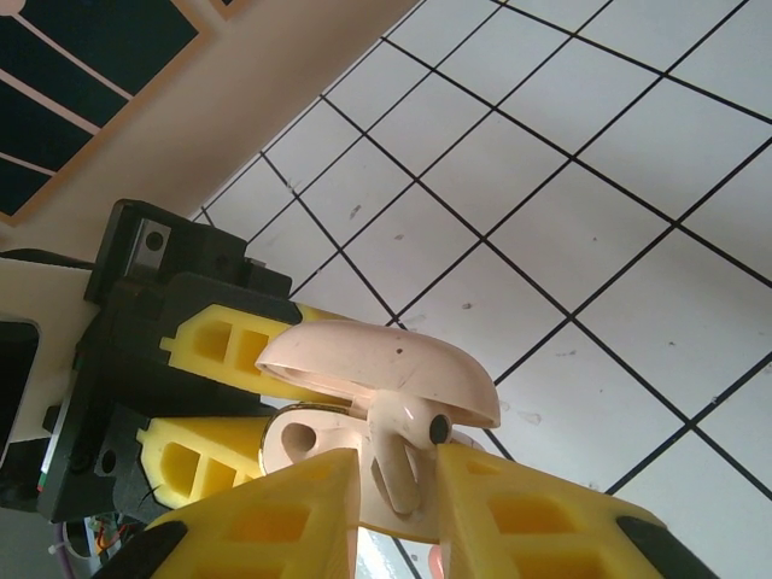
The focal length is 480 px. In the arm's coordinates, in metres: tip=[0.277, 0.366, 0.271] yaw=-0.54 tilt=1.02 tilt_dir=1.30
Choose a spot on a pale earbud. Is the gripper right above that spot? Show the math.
Pale earbud: at (401, 419)
Spot straight below the gripper: (403, 472)
Error right in the image: about 0.004 m
Error up in the image: about 0.009 m
Image right, in the arm's axes = (cos(yaw), sin(yaw)) = (cos(-0.54), sin(-0.54)) = (0.858, -0.514)
Image up, in the arm's axes = (-sin(yaw), cos(yaw)) = (0.514, 0.858)
Move = error right * image right + error up * image up = 0.004 * (0.858, -0.514) + 0.009 * (0.514, 0.858) = (0.008, 0.006) m
Goal = tip + move = (0.277, 0.366) + (0.008, 0.006) = (0.285, 0.372) m
Length of the move = sqrt(0.008^2 + 0.006^2) = 0.010 m
Lined up (within 0.02 m)? 0.010 < 0.02, so yes
